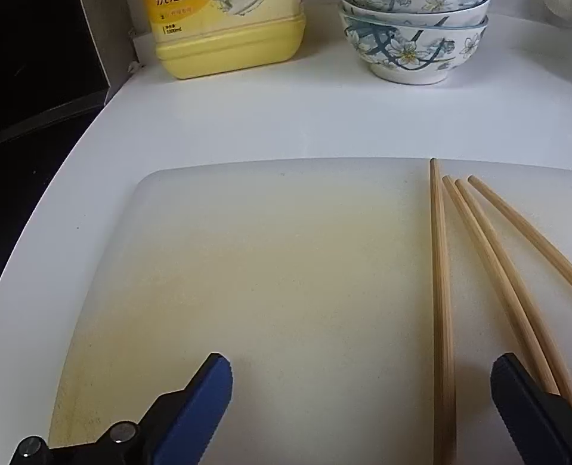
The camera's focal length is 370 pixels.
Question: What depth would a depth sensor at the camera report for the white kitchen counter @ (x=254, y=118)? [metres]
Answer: 0.250 m

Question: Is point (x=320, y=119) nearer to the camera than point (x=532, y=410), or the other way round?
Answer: Point (x=532, y=410)

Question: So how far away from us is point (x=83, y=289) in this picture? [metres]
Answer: 0.177 m

